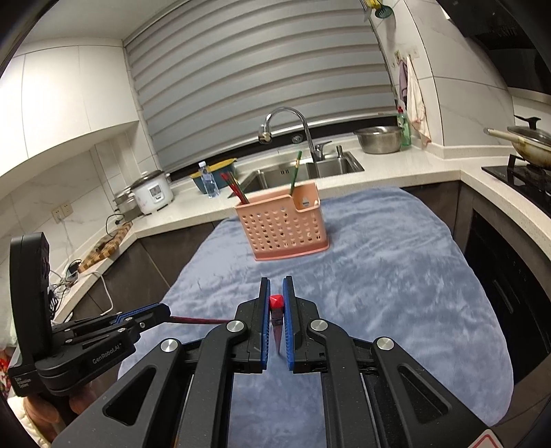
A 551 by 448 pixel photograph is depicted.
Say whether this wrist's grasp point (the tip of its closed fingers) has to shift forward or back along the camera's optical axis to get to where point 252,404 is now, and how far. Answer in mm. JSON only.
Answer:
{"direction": "forward", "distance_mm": 88}

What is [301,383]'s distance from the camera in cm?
23.2

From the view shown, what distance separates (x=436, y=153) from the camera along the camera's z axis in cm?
69.0

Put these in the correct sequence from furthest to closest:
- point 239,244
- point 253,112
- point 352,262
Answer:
point 253,112, point 239,244, point 352,262

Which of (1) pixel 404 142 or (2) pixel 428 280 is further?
(1) pixel 404 142

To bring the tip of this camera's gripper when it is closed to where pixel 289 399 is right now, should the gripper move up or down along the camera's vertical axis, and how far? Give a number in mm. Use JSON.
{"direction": "down", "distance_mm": 181}

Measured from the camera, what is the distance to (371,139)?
877 mm

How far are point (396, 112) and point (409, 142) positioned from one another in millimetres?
230

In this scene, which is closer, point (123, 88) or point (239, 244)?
point (239, 244)

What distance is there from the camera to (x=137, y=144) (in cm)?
128.9

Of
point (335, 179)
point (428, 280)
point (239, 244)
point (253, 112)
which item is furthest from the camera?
point (253, 112)

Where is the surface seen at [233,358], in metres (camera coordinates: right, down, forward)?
(-0.016, 0.047, 0.069)

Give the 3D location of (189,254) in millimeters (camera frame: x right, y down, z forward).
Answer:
(-422, 108, 968)

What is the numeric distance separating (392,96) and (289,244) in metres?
1.144

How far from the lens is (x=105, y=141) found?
112.5cm

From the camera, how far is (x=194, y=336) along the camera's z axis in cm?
34.7

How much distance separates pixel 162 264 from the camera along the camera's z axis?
1.061 metres

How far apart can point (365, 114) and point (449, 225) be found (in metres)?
0.777

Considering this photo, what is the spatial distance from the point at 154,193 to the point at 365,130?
1.249m

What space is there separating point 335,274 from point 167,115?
1491 millimetres

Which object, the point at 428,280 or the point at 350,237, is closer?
the point at 428,280

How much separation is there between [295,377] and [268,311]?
8.64 inches

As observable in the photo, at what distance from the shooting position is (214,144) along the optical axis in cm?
127.8

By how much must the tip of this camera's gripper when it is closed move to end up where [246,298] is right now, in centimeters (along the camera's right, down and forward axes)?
(-6.3, 9.7, 28.4)

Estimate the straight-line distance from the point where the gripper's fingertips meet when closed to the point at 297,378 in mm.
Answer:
198

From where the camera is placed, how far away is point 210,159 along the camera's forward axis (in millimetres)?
1358

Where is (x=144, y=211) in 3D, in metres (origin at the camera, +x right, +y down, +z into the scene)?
(-0.827, -0.127, 1.142)
